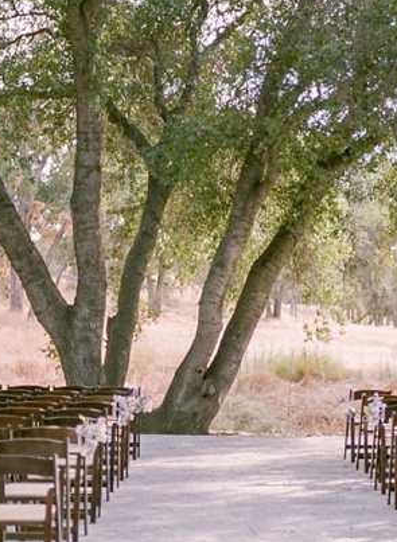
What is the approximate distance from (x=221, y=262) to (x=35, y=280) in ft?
9.39

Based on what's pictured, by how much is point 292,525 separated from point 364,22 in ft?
26.8

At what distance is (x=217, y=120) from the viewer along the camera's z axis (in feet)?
58.2

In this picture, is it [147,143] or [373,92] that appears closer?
[373,92]

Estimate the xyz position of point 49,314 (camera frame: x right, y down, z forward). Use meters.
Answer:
(-2.29, 0.66, 19.86)

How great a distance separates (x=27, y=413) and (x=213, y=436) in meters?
7.91

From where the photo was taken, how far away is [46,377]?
29.1 metres

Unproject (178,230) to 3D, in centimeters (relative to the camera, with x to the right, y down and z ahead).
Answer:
(-34, -69, 2189)

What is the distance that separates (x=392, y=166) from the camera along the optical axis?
743 inches

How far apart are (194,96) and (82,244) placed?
302 centimetres

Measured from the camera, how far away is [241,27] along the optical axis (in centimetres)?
1950

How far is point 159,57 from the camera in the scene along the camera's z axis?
20568mm

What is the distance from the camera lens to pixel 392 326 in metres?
68.1

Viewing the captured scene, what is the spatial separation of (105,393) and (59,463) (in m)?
5.19

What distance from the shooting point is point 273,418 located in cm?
2347

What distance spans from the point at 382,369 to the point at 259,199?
26.4 feet

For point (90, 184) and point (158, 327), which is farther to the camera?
point (158, 327)

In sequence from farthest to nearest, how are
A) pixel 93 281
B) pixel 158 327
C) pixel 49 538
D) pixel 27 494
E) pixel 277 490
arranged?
pixel 158 327, pixel 93 281, pixel 277 490, pixel 27 494, pixel 49 538

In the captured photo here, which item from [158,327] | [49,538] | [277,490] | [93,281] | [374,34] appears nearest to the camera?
[49,538]

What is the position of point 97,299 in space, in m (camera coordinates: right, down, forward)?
(-1.53, 0.43, 19.64)

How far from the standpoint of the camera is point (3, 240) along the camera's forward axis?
64.8 ft

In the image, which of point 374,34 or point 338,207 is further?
point 338,207

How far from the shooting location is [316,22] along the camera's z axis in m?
17.2
